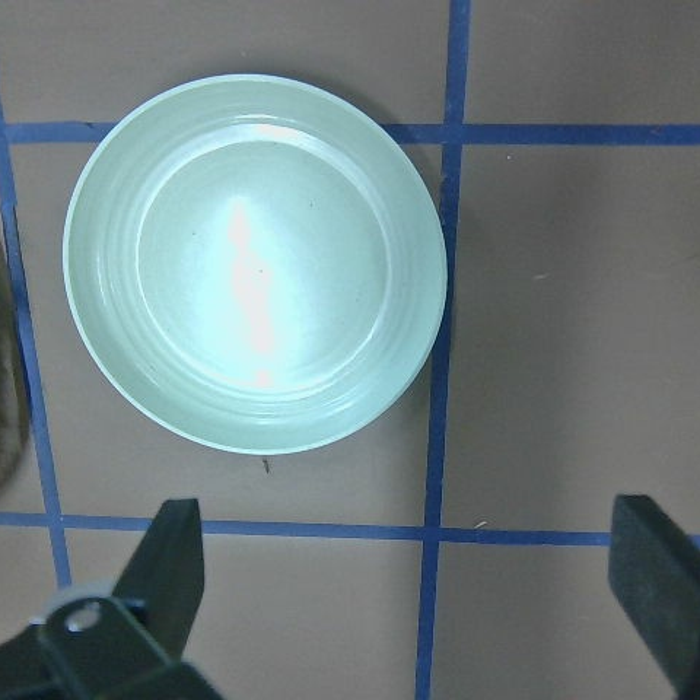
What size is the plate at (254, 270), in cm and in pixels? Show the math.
Physical size ≈ 19.4 cm
Edge pixels: (63, 264), (445, 264)
Size in pixels = 445 − 63 = 382 px
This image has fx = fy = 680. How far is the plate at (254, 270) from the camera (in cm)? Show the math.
Distance = focal length × physical size ÷ size in pixels = 680 × 19.4 ÷ 382 = 34.5 cm
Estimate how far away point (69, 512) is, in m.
0.431
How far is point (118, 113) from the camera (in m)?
0.351
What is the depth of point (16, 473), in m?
0.423
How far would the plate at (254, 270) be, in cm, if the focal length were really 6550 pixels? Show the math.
Distance = focal length × physical size ÷ size in pixels = 6550 × 19.4 ÷ 382 = 332.6 cm
